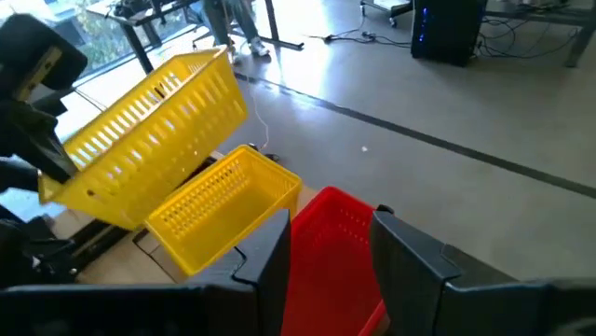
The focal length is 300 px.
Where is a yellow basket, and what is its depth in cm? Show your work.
Pixel: (140, 148)
Endpoints: (77, 209), (227, 60)
Apparent size = √((227 − 77)² + (209 − 60)²) = 211 px
Actual size ≈ 19.0 cm
Depth = focal length × actual size ÷ apparent size = 300 × 19.0 ÷ 211 = 27.0 cm
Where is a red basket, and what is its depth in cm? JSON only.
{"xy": [333, 300], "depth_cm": 31.0}
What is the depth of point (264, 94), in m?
2.538
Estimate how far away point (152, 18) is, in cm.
193.4
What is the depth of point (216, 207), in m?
0.434
